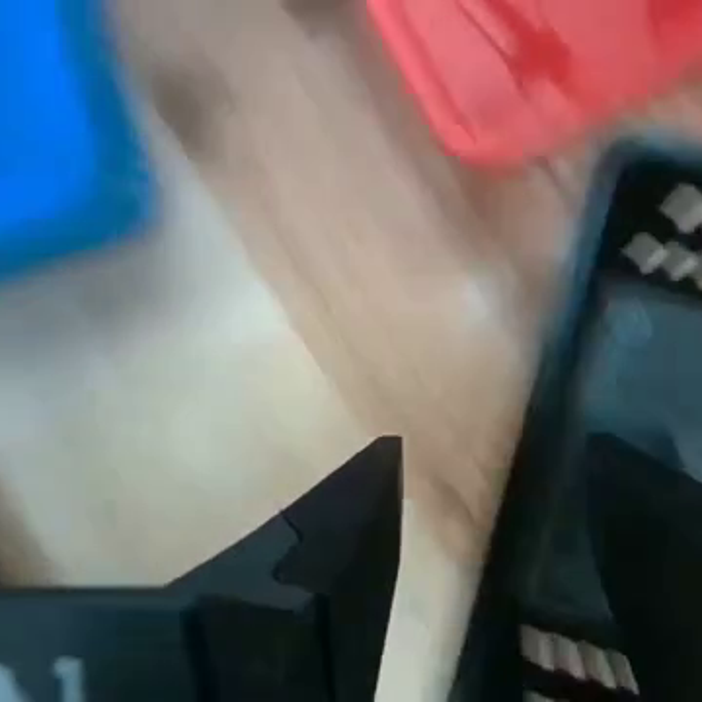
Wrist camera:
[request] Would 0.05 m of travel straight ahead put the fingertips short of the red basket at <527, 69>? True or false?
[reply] True.
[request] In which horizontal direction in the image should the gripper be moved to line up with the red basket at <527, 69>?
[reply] Right.
